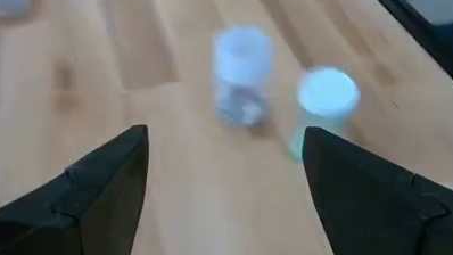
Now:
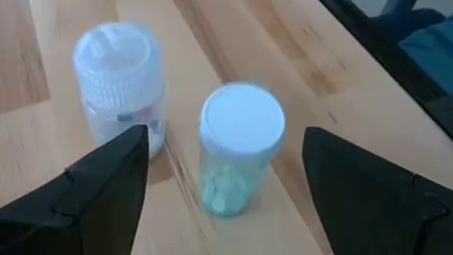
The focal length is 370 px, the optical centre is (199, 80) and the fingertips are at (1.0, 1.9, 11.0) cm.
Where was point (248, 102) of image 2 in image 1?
[333, 80]
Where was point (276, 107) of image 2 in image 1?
[352, 87]
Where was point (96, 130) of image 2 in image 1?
[221, 98]
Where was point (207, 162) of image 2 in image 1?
[300, 124]
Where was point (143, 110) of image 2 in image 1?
[257, 84]
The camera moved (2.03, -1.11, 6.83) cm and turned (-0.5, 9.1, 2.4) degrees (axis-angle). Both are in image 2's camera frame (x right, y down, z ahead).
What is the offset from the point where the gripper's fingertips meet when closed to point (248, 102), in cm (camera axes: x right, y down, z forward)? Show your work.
In image 1: (333, 80)
Lens distortion: small
Without the rotation = (333, 80) rotated by (0.5, -9.1, -2.4) degrees = (269, 73)
Shift in y = 73 - 102 = -29 px
Pixels from centre = 73 - 80 = -7 px
Depth = (focal length * move down - pixels from centre * move ahead) / shift = (370 * (-1.11) - (-7) * 6.83) / (-29) = (-410.7 - (-47.81)) / (-29) = -362.89 / (-29) = 12.5 cm
Right of the camera = (x - centre x) * depth / focal length = (248 - 199) * 12.5 / 370 = 1.7 cm
Down from the camera = (y - centre y) * depth / focal length = (102 - 80) * 12.5 / 370 = 0.7 cm
From the fingertips = (right, down, depth) - fingertips = (1.7, 0.7, 12.5) - (1.0, 1.9, 11.0) = (0.7, -1.2, 1.5) cm
Is that point where the fingertips would close? no
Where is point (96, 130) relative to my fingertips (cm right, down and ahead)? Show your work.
In image 1: (221, 98)
Lens distortion: small
Without the rotation = (221, 98) rotated by (0.5, -9.1, -2.4) degrees = (163, 95)
Shift in x = 163 - 96 = 67 px
Pixels from centre = 163 - 199 = -36 px
Depth = (focal length * move right - pixels from centre * move ahead) / shift = (370 * 2.03 - (-36) * 6.83) / 67 = (751.1 - (-245.88)) / 67 = 996.98 / 67 = 14.9 cm
Right of the camera = (x - centre x) * depth / focal length = (96 - 199) * 14.9 / 370 = -4.1 cm
Down from the camera = (y - centre y) * depth / focal length = (130 - 80) * 14.9 / 370 = 2.0 cm
From the fingertips = (right, down, depth) - fingertips = (-4.1, 2.0, 14.9) - (1.0, 1.9, 11.0) = (-5.1, 0.1, 3.9) cm
Is that point where the fingertips would close? no
